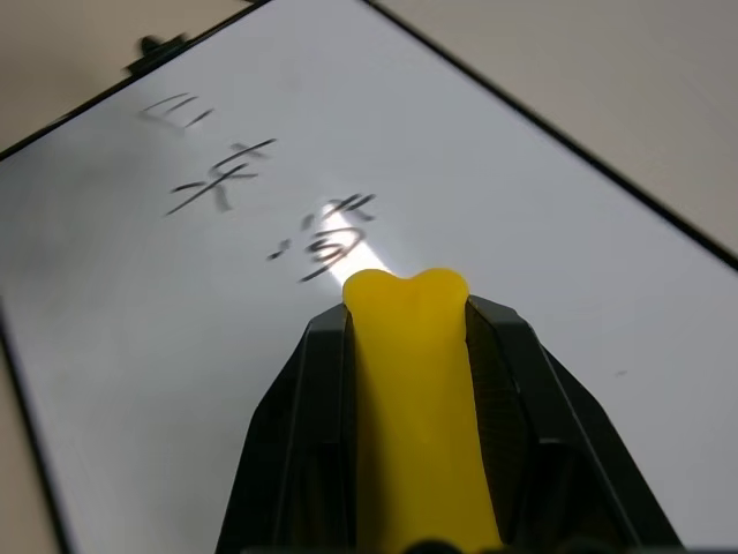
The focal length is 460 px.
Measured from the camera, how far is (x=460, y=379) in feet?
0.296

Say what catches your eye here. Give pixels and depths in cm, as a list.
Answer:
- eraser [409,381]: 8.9 cm

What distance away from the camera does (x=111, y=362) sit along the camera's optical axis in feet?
0.506

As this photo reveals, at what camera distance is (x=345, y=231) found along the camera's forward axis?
0.540ft

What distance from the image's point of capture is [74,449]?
14.4 cm

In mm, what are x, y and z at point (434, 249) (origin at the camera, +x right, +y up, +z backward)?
(24, 9, -158)

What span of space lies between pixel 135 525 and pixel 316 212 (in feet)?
0.377

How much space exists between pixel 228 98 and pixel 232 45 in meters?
0.036

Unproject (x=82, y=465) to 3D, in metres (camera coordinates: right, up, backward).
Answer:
(-0.088, -0.059, -0.141)

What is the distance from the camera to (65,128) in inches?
8.18

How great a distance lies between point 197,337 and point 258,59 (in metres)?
0.134

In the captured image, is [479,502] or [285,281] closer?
[479,502]

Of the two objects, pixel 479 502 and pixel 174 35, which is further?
pixel 174 35

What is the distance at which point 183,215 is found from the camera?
17.6 cm

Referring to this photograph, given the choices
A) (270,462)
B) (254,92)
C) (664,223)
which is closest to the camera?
(270,462)

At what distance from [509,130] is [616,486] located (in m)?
0.147

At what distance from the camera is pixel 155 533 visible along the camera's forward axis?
130mm

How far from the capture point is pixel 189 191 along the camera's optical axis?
0.181 metres
